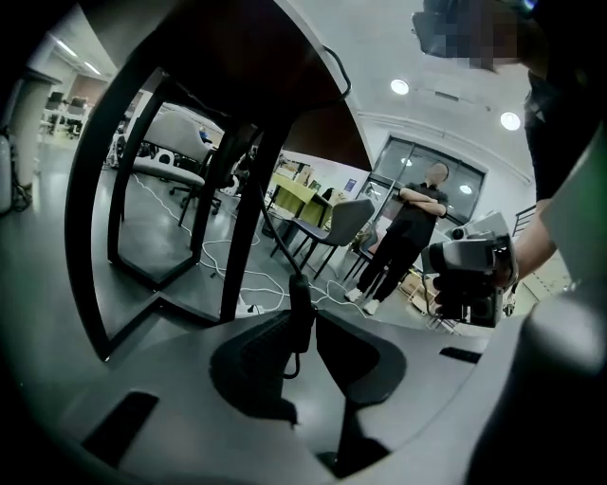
closer to camera: the point at column 318, row 222 or the point at column 311, row 149? Answer: The closer one is the point at column 311, row 149.
Please report the distance between the lens and the point at column 422, row 142. Answer in centimetres. Answer: Roughly 334 cm.
Where along the depth axis is the point at column 403, row 127, counting from the camera? Answer in centimetres. Answer: 354 cm.
More than 69 cm between the camera and the point at column 307, row 178? True or false? Answer: True
please estimate depth for the point at column 188, row 129
Answer in centimetres. Answer: Roughly 64 cm from the viewpoint.
The point at column 286, row 285 — depth? Answer in centimetres. Answer: Looks like 101 cm.
What is the direct line distance between the point at column 188, row 129 and the point at column 311, row 149? Answer in centimetres. Answer: Somewhere around 93 cm.
How far is it from the point at column 318, row 222 over to the point at column 286, row 285? Answer in centimetres. Answer: Straight line: 121 cm.
